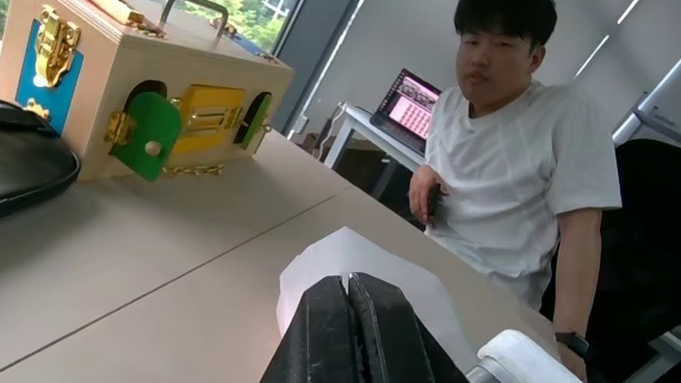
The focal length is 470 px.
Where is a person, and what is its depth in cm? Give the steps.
Location: (515, 165)
Edge pixels: (425, 154), (619, 193)
Size in the image = √((619 − 425)² + (193 − 154)²) = 198 px
Physical size ≈ 44.5 cm
Distance from the camera = focal length × physical size / size in the image = 470 × 44.5 / 198 = 105.6 cm
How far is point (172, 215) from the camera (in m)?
0.43
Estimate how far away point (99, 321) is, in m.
0.29
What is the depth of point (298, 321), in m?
0.08
